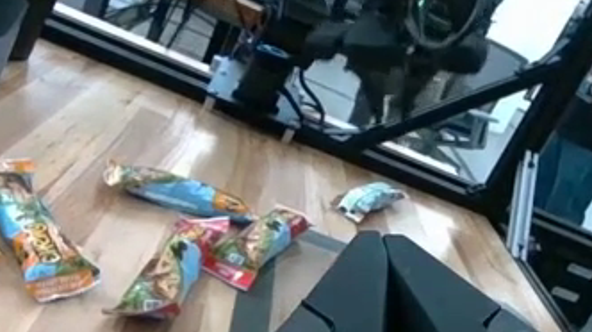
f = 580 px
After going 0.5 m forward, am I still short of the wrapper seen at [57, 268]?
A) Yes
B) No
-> B
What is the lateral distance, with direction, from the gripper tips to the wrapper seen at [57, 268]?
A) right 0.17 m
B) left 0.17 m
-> B
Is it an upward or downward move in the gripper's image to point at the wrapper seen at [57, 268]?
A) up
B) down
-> B
